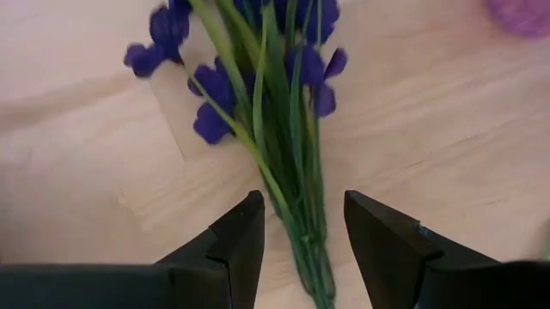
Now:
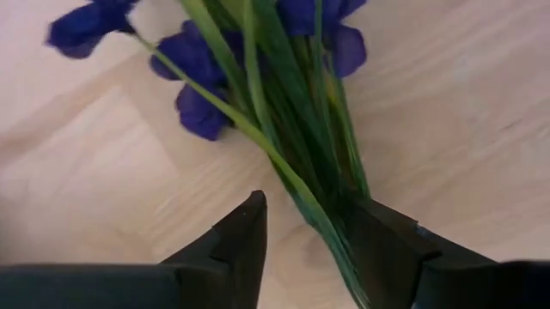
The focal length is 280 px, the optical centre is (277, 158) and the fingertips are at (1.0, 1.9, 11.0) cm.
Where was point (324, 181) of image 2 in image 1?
[294, 186]
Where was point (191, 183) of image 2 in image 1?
[191, 169]
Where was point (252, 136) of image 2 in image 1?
[246, 145]
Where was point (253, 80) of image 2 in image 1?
[256, 108]
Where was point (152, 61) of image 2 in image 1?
[188, 82]
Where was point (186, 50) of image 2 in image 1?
[212, 78]
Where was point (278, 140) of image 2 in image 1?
[265, 152]
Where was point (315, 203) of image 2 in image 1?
[283, 202]
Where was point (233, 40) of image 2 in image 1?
[247, 78]
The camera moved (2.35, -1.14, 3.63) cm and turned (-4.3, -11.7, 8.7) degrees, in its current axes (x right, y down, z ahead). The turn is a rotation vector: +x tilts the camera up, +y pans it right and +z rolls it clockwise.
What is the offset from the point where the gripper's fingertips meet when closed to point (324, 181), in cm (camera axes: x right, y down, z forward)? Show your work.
In image 1: (294, 186)
Lens distortion: small
Corrected for the turn = (294, 186) rotated by (4.3, 11.7, -8.7) degrees = (355, 158)
Disparity in x = 355 - 324 = 31 px
Pixels from centre = 355 - 277 = 78 px
Depth = (focal length * move right - pixels from centre * move ahead) / disparity = (280 * 2.35 - 78 * 3.63) / 31 = (658 - 283.14) / 31 = 374.86 / 31 = 12.1 cm
Right of the camera = (x - centre x) * depth / focal length = (324 - 277) * 12.1 / 280 = 2.0 cm
Down from the camera = (y - centre y) * depth / focal length = (181 - 158) * 12.1 / 280 = 1.0 cm
From the fingertips = (right, down, depth) - fingertips = (2.0, 1.0, 12.1) - (1.0, 1.9, 11.0) = (1.0, -0.9, 1.1) cm
Would the fingertips close on that exact spot? maybe
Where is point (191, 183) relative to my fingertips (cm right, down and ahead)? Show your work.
In image 1: (191, 169)
Lens distortion: small
Corrected for the turn = (191, 169) rotated by (4.3, 11.7, -8.7) degrees = (252, 156)
Disparity in x = 252 - 191 = 61 px
Pixels from centre = 252 - 277 = -25 px
Depth = (focal length * move right - pixels from centre * move ahead) / disparity = (280 * 2.35 - (-25) * 3.63) / 61 = (658 - (-90.75)) / 61 = 748.75 / 61 = 12.3 cm
Right of the camera = (x - centre x) * depth / focal length = (191 - 277) * 12.3 / 280 = -3.8 cm
Down from the camera = (y - centre y) * depth / focal length = (183 - 158) * 12.3 / 280 = 1.1 cm
From the fingertips = (right, down, depth) - fingertips = (-3.8, 1.1, 12.3) - (1.0, 1.9, 11.0) = (-4.8, -0.8, 1.3) cm
Would the fingertips close on that exact spot? no
